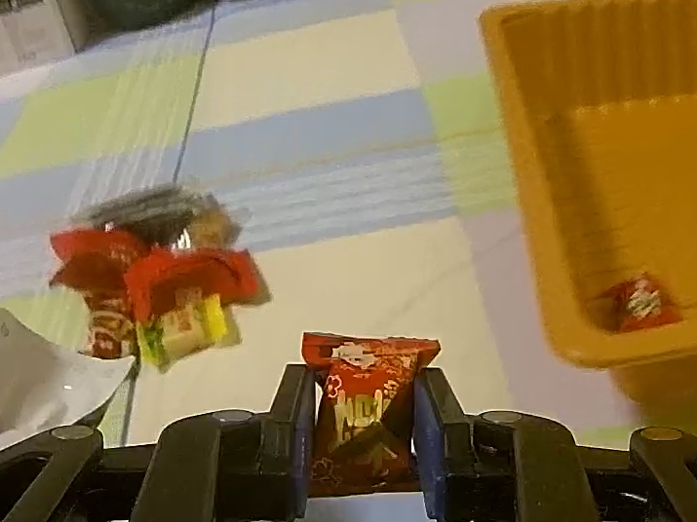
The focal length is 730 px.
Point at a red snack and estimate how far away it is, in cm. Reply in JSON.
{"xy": [210, 273], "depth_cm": 36.2}
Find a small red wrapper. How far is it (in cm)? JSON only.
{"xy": [362, 373], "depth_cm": 13.8}
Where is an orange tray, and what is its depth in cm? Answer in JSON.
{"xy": [643, 105], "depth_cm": 42.6}
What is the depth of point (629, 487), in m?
0.08
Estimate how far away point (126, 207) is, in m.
0.40
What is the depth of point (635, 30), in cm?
41.0
